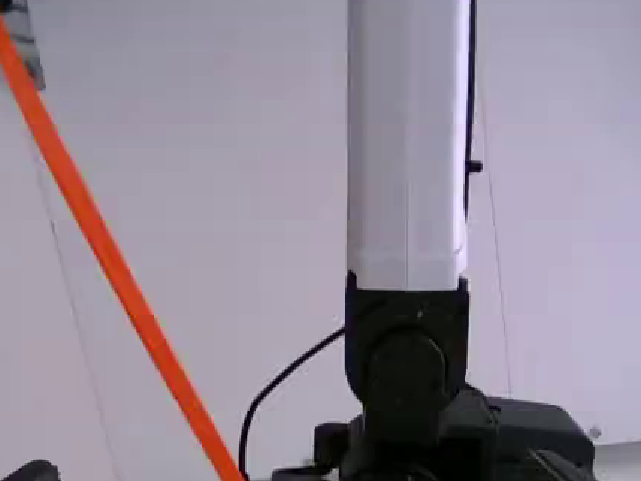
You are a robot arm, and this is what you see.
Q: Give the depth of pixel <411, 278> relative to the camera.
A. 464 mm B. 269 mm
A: B
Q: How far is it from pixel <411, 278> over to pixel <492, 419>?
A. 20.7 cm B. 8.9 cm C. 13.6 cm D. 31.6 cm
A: B
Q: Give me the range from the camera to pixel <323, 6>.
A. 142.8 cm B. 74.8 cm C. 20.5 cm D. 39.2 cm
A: B
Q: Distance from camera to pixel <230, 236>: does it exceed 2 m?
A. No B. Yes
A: A
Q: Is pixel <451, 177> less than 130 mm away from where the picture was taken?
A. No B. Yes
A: A
